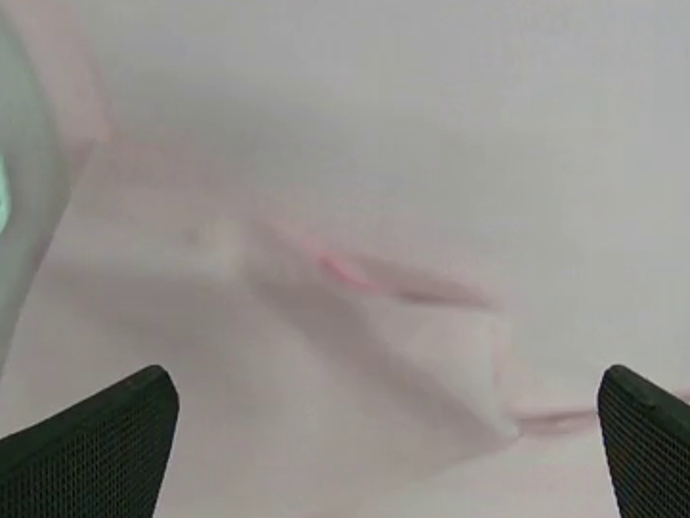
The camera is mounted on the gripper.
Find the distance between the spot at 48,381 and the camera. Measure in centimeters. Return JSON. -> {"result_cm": 22.3}
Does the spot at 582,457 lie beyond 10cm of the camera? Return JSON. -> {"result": true}
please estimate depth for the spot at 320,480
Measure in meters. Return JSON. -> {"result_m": 0.255}
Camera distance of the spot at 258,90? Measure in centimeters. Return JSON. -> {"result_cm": 22.3}
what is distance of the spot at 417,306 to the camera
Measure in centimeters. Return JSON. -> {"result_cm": 25.2}
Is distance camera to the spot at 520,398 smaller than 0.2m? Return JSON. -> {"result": false}
